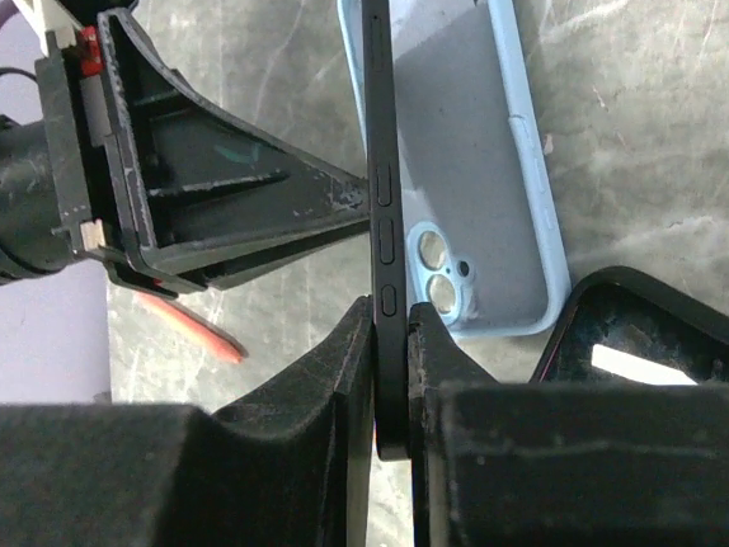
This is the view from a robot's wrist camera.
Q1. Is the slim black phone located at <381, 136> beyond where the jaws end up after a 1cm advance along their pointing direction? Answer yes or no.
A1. Yes

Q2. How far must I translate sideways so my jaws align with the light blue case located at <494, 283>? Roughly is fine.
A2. 3cm right

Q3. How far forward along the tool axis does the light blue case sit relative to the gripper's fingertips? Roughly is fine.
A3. 4cm

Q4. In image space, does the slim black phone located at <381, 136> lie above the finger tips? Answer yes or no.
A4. Yes

